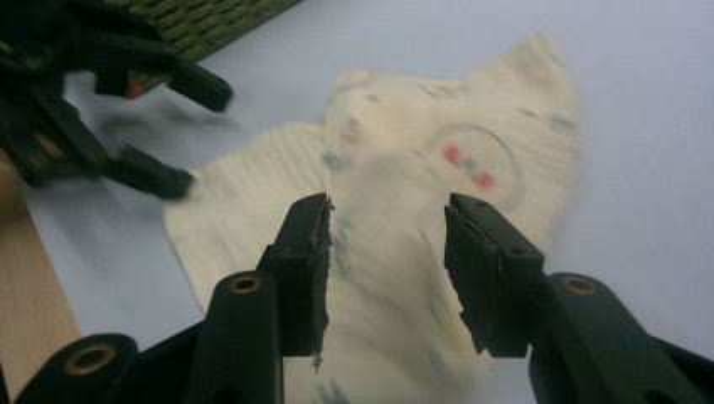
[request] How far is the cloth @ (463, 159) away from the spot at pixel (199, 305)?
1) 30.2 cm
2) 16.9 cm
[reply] 2)
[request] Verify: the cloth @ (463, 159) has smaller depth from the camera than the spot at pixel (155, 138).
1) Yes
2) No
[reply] 1)
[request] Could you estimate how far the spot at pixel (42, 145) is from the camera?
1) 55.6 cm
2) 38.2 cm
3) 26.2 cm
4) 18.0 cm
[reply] 4)
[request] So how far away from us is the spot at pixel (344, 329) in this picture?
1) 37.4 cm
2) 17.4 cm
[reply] 2)
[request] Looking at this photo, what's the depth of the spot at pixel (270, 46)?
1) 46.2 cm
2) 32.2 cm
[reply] 2)
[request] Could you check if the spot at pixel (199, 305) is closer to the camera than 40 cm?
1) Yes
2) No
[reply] 1)
